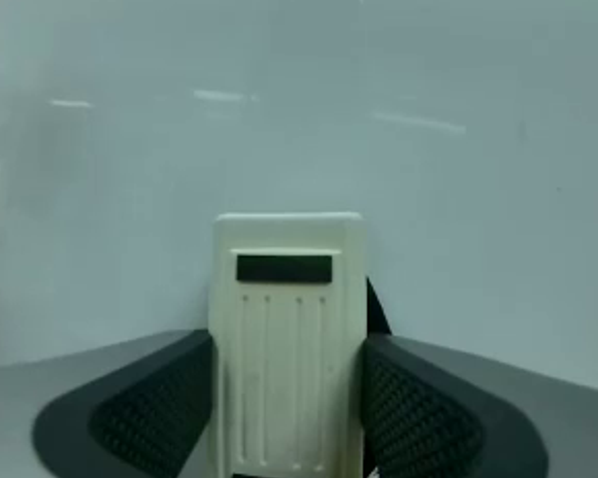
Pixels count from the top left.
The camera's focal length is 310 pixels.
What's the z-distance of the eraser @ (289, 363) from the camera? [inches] 4.3 in.
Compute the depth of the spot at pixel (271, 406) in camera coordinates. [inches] 4.4 in.
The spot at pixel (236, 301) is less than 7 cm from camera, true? No.
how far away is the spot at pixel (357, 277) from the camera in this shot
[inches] 4.2 in.
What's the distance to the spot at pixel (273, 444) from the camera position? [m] 0.109 m.
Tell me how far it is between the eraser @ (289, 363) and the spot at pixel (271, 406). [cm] 1.9 cm.
